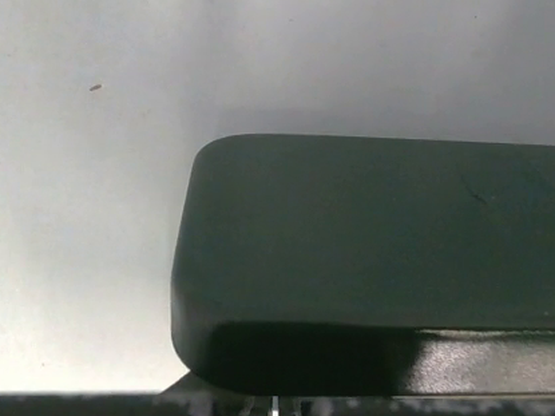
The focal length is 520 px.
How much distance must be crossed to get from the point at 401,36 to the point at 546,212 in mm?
63

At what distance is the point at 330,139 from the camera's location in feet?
0.423

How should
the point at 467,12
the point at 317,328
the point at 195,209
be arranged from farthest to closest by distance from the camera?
the point at 467,12, the point at 195,209, the point at 317,328

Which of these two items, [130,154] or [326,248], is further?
[130,154]

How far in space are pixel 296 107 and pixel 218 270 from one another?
3.02 inches

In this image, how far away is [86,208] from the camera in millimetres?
150

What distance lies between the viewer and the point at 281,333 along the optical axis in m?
0.071

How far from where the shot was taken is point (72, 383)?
0.553 ft

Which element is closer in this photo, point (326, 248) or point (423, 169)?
point (326, 248)

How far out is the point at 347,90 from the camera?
143 mm

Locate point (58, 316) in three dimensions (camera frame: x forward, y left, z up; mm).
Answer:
(161, 68, -34)

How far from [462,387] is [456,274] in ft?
0.056

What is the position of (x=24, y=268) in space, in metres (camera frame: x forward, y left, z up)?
(0.155, 0.076, -0.018)

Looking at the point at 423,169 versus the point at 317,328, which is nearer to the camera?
the point at 317,328

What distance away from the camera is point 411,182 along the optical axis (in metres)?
0.109

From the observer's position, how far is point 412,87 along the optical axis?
144 millimetres

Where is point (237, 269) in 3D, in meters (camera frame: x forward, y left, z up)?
(0.079, 0.006, -0.009)

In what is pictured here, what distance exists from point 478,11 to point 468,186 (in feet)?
0.187

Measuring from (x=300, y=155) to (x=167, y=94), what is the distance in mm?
45

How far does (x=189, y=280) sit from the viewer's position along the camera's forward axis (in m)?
0.076

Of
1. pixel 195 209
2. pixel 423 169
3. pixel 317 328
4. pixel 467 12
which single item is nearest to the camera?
pixel 317 328

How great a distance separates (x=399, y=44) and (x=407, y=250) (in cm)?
7.5

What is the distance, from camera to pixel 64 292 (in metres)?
0.158
